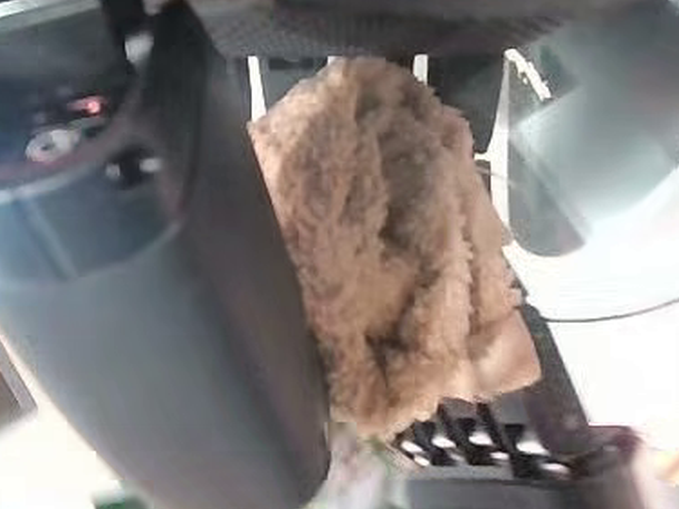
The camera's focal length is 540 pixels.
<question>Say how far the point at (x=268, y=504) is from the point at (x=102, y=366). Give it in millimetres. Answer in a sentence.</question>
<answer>In the real scene, the point at (x=268, y=504) and the point at (x=102, y=366) are separated by 45 millimetres, point to point.</answer>
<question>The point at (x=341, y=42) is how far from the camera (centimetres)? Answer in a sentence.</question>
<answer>The camera is separated from the point at (x=341, y=42) by 7.4 centimetres.</answer>
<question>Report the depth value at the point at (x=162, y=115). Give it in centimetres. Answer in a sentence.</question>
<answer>The camera sees the point at (x=162, y=115) at a depth of 5.3 centimetres.</answer>
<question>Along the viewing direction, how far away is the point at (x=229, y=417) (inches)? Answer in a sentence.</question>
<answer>From where the picture was taken, the point at (x=229, y=417) is about 3.1 inches away.</answer>
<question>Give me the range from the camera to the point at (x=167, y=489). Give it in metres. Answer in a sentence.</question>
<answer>The point at (x=167, y=489) lies at roughly 0.085 metres from the camera.</answer>
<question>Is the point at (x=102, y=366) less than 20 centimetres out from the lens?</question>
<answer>Yes</answer>
